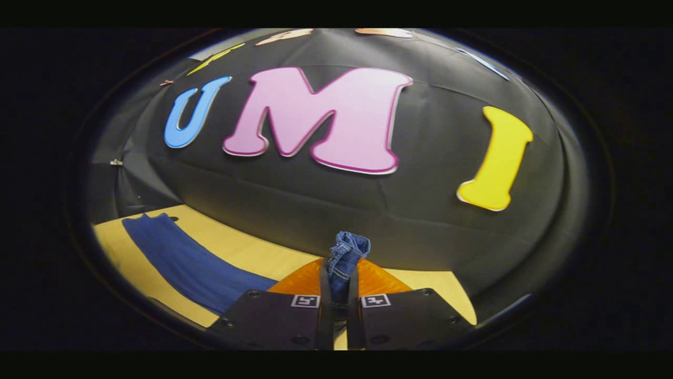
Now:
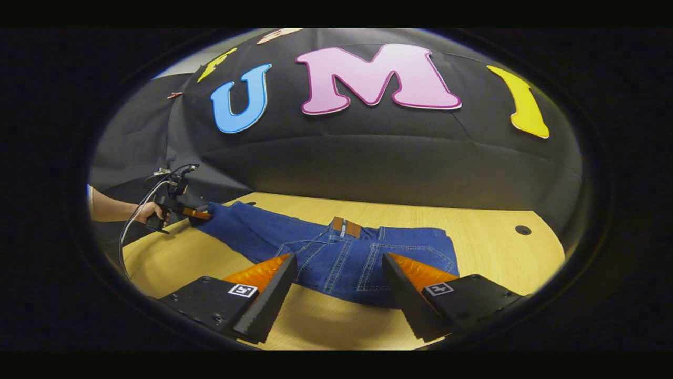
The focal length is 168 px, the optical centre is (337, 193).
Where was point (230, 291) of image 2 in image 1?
on the gripper
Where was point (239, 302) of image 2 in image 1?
on the gripper
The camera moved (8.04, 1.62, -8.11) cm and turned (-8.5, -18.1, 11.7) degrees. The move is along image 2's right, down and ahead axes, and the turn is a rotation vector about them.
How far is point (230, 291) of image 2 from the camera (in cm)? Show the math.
In image 1: it moves with the camera, so can't triangulate
Depth: about 6.5 cm
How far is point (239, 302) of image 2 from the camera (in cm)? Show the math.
In image 1: it moves with the camera, so can't triangulate
Depth: about 5.7 cm
